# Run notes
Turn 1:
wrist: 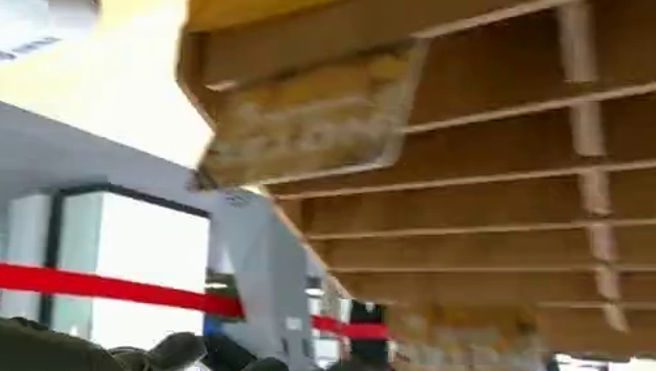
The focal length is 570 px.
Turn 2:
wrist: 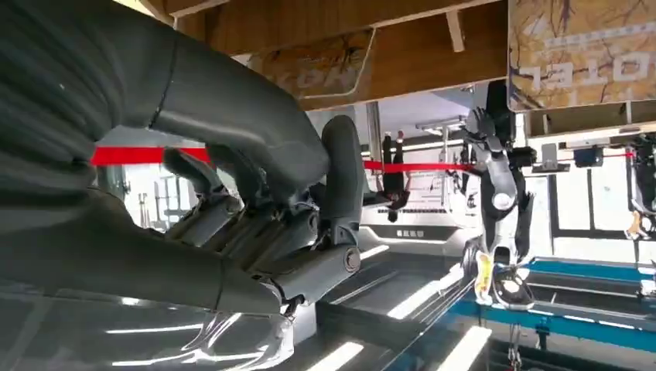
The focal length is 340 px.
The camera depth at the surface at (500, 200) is 1627 millimeters.
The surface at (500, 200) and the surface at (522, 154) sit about 301 millimeters from each other.
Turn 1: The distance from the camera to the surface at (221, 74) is 162 millimeters.
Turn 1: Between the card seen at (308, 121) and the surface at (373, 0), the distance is 33 millimeters.
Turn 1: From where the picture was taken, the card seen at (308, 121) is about 139 millimeters away.
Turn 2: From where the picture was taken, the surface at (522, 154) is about 1725 millimeters away.
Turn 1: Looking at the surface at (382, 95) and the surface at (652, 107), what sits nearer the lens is the surface at (382, 95).
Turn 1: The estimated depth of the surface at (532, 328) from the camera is 216 millimeters.
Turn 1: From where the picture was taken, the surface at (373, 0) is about 142 millimeters away.
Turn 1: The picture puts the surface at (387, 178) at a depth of 184 millimeters.
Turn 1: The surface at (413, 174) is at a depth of 180 millimeters.
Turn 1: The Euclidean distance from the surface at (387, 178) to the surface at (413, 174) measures 9 millimeters.
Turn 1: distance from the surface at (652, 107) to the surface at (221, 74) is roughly 114 millimeters
